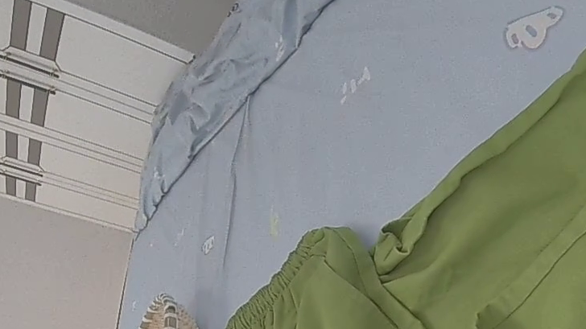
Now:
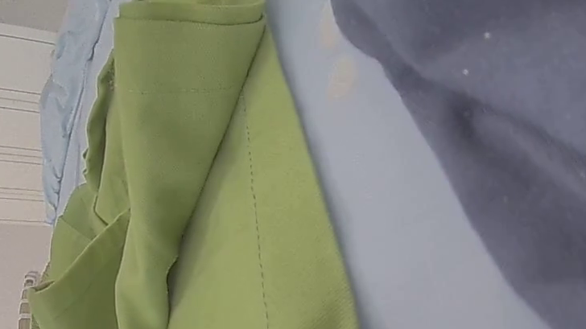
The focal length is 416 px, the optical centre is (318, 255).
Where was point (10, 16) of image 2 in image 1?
[139, 21]
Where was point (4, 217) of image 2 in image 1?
[72, 210]
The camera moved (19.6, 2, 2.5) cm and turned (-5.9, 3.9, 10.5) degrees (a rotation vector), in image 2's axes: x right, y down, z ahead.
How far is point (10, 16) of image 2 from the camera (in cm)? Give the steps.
Same point in image 1: (139, 21)
Lens distortion: too large to triangulate
Depth ~ 106.4 cm
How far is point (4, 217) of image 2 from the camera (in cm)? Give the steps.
Same point in image 1: (72, 210)
Lens distortion: too large to triangulate
Depth ~ 211.5 cm
